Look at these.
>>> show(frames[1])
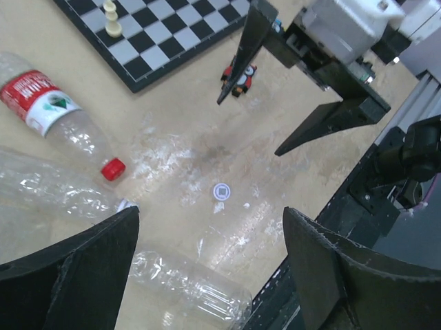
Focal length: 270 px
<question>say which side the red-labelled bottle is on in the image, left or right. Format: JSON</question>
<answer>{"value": "left"}</answer>
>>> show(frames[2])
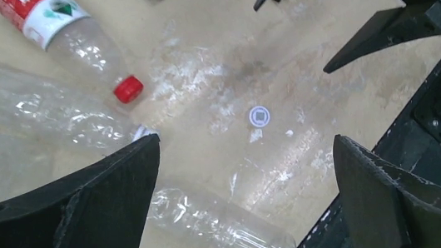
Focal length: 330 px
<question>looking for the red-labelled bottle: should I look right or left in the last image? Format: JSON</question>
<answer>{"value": "left"}</answer>
